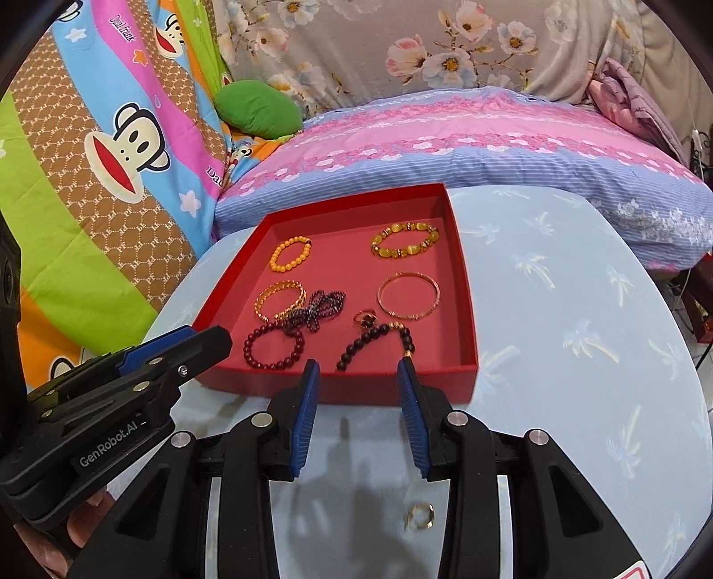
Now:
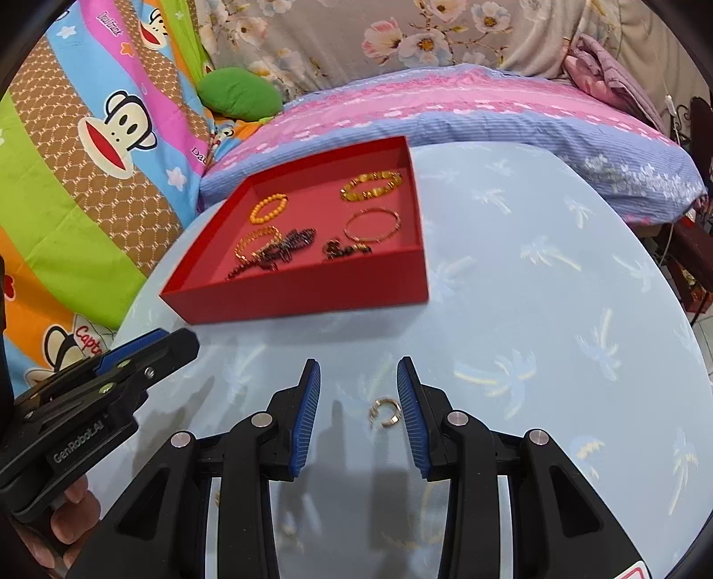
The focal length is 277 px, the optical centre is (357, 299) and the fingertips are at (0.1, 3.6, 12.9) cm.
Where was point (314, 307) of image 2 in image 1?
[349, 399]
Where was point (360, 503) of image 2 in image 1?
out of view
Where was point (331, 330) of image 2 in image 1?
[366, 425]
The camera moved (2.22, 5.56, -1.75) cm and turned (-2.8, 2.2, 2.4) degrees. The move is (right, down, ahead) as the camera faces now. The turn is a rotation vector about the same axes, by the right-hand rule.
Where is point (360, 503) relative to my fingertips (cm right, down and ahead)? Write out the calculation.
Match in image 1: out of view, so can't triangulate
Depth by eye ≈ 11.9 cm
Right of the camera ≈ 0.1 cm
Down from the camera ≈ 10.9 cm
Offset = (right, down, depth) - fingertips = (0.1, 10.9, 11.9) - (0.1, 3.6, 12.9) = (0.0, 7.3, -1.0) cm
If I closed now, would that point be between the fingertips? no
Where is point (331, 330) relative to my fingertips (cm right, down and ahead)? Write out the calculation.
Match in image 1: (366, 425)
Lens distortion: too large to triangulate
Depth by eye ≈ 20.0 cm
Right of the camera = (x - centre x) * depth / focal length = (331 - 357) * 20.0 / 277 = -1.9 cm
Down from the camera = (y - centre y) * depth / focal length = (330 - 299) * 20.0 / 277 = 2.2 cm
Offset = (right, down, depth) - fingertips = (-1.9, 2.2, 20.0) - (0.1, 3.6, 12.9) = (-2.0, -1.4, 7.1) cm
If I closed now, would that point be between the fingertips? no
